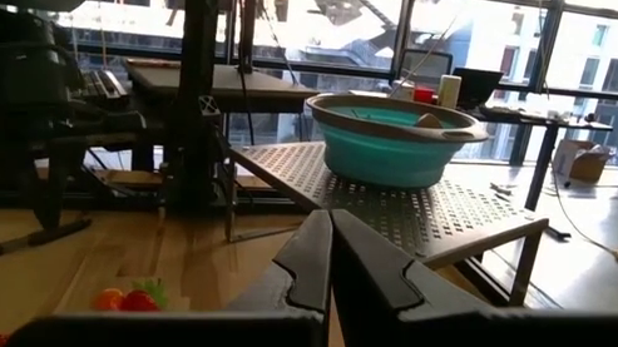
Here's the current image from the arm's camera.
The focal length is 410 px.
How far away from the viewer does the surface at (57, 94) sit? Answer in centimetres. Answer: 33.8 centimetres.
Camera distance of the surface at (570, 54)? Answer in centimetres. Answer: 373.9 centimetres.
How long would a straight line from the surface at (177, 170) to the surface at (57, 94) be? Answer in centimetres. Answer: 32.2 centimetres.
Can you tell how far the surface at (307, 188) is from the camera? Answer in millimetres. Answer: 426 millimetres.
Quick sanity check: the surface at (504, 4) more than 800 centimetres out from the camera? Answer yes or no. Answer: No.
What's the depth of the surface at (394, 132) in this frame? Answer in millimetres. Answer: 390 millimetres.
